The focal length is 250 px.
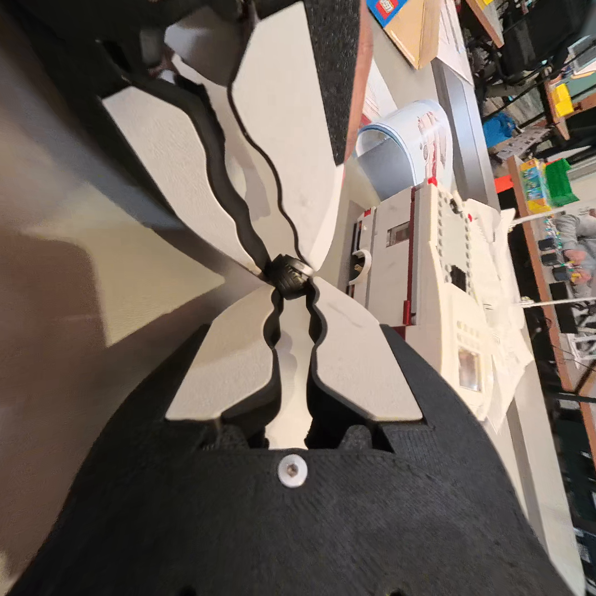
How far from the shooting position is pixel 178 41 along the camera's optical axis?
0.08 metres

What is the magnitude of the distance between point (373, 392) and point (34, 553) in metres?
0.15

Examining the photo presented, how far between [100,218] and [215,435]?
126 millimetres

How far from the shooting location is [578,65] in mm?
2413

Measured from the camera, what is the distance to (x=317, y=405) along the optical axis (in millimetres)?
73

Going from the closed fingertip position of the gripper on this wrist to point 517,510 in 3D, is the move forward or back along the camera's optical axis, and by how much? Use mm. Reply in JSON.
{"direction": "back", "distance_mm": 97}

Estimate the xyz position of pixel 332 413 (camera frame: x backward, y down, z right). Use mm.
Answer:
(-69, 32, 10)

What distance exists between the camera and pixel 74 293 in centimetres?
11.6

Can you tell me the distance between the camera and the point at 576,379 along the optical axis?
1.26 m

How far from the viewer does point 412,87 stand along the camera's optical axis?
0.36 meters

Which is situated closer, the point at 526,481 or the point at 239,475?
the point at 239,475

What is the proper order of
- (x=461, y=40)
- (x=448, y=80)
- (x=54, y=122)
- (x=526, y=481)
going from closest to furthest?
(x=54, y=122), (x=526, y=481), (x=448, y=80), (x=461, y=40)

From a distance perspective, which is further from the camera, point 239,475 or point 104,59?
point 104,59

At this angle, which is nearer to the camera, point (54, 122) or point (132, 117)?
point (132, 117)

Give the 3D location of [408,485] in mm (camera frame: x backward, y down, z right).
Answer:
(-48, 36, 21)

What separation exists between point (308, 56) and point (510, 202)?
1846 mm

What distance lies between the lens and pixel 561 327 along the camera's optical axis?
1.24 meters

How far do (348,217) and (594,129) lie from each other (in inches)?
235.19

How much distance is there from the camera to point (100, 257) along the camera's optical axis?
12.4cm

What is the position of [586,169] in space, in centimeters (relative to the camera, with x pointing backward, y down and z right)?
(-440.1, -227.0, 507.3)

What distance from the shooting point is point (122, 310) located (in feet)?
0.41

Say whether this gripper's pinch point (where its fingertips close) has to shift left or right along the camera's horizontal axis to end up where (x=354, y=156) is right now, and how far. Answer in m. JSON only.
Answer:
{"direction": "right", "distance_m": 0.059}

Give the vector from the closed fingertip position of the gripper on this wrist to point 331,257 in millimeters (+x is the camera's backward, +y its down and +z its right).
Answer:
(-71, -26, 30)

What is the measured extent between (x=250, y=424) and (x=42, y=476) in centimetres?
10.2

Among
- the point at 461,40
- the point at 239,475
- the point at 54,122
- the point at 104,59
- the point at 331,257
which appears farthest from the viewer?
the point at 461,40

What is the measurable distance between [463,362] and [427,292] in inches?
1.92

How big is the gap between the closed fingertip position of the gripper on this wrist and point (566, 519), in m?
0.68
